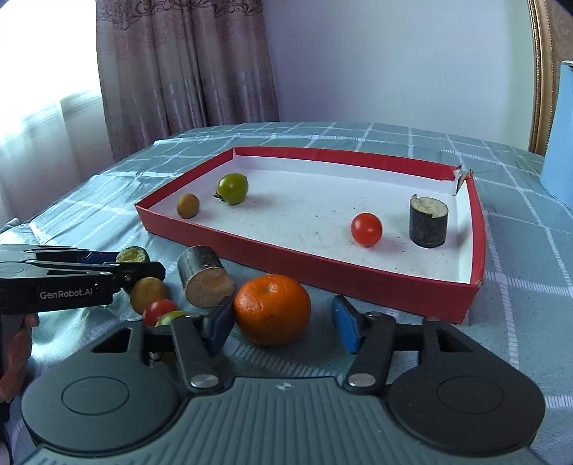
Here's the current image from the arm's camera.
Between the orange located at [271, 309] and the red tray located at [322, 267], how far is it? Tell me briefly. About 5.4cm.
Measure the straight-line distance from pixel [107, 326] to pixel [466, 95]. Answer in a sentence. I get 117.3cm.
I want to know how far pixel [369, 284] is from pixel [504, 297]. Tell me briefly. Close to 11.5cm.
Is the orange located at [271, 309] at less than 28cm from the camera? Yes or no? Yes.
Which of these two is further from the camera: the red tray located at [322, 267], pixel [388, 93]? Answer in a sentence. Pixel [388, 93] is more distant.
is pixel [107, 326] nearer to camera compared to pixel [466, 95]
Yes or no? Yes.
